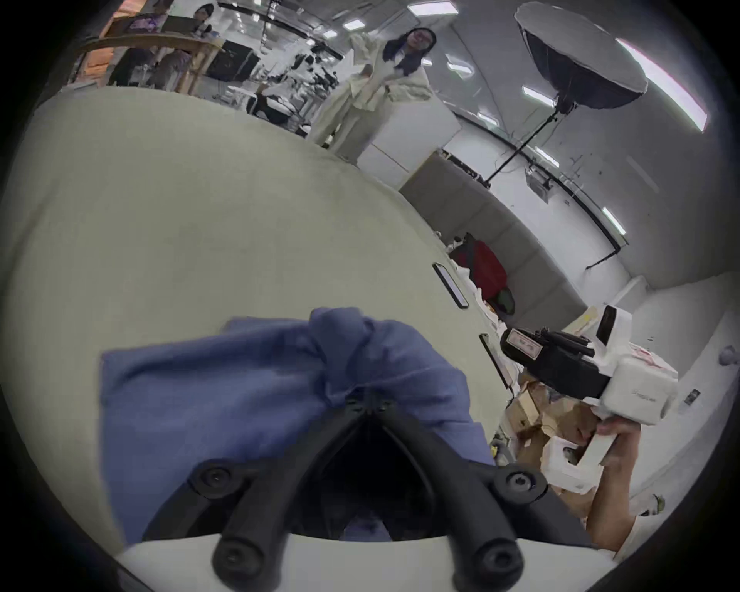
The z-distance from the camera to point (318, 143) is 4.1 feet.
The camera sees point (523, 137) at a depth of 14.2 feet.
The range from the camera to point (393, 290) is 1.1 feet.
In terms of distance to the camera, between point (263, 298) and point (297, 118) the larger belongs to point (297, 118).
